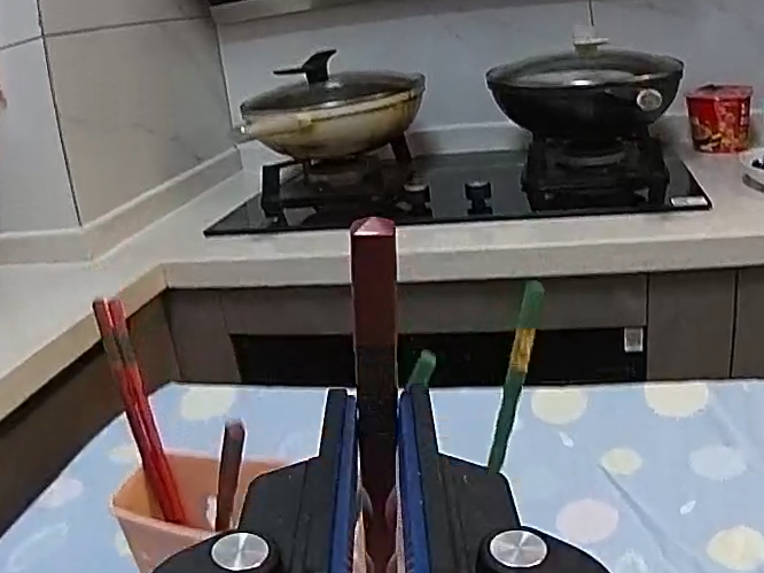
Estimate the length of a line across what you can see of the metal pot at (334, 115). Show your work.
Physical size ~ 24.1 cm
Edge pixels: (266, 92), (405, 129)
Size in the image = sqrt((405 - 266)**2 + (129 - 92)**2) = 144 px
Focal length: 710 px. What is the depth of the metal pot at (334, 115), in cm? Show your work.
Distance from the camera = focal length * physical size / size in the image = 710 * 24.1 / 144 = 118.8 cm
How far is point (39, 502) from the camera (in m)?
0.554
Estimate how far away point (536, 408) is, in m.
0.614
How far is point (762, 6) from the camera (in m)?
1.204
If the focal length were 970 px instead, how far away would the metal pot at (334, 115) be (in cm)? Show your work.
Distance from the camera = focal length * physical size / size in the image = 970 * 24.1 / 144 = 162.3 cm
